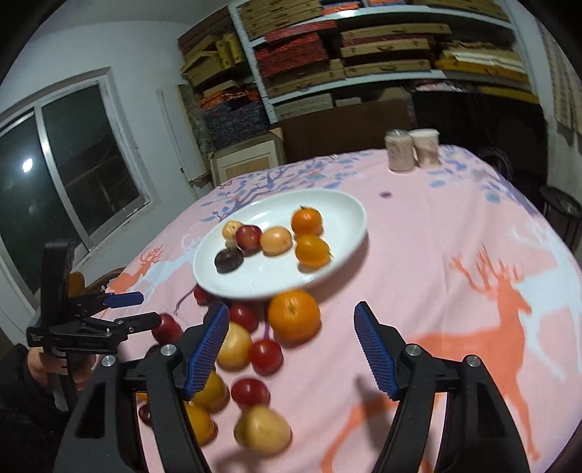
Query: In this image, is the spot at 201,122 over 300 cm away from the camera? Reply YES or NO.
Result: NO
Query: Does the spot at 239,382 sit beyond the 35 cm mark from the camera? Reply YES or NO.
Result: NO
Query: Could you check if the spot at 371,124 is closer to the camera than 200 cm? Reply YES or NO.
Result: YES
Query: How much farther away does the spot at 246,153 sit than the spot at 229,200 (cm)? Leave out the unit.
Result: 86.3
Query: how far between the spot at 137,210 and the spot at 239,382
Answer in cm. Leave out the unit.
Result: 154.6
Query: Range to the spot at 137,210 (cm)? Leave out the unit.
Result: 125.5
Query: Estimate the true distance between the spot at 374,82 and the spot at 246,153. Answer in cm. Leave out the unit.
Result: 100.3
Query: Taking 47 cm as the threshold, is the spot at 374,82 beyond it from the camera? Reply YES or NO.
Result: YES
